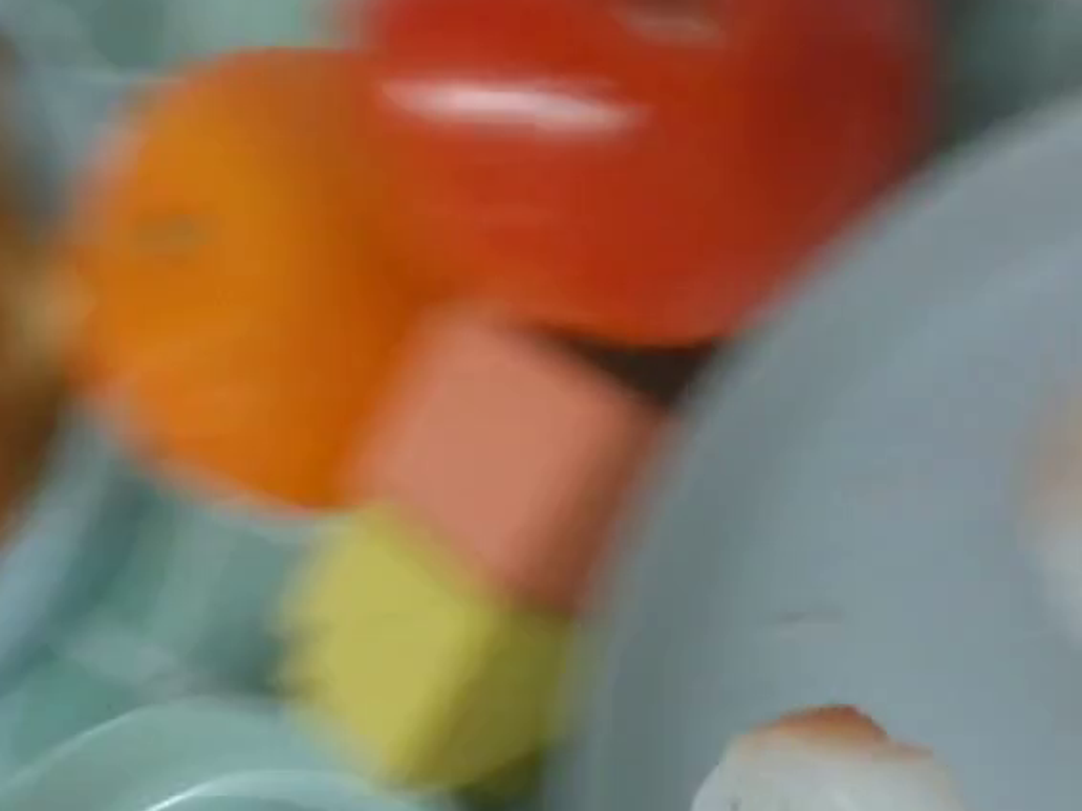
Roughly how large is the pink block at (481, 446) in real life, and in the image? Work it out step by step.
Physical span ≈ 4.2 cm
Edges: (388, 402), (619, 513)
Span in the image = √((619 − 388)² + (513 − 402)²) = 256 px
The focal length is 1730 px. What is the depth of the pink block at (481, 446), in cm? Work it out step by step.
Distance = focal length × physical span ÷ span in the image = 1730 × 4.2 ÷ 256 = 28.4 cm
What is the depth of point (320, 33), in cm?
35.5
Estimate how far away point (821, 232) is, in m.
0.243
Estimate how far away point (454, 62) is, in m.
0.223
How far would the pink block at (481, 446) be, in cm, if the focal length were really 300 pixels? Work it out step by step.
Distance = focal length × physical span ÷ span in the image = 300 × 4.2 ÷ 256 = 4.9 cm
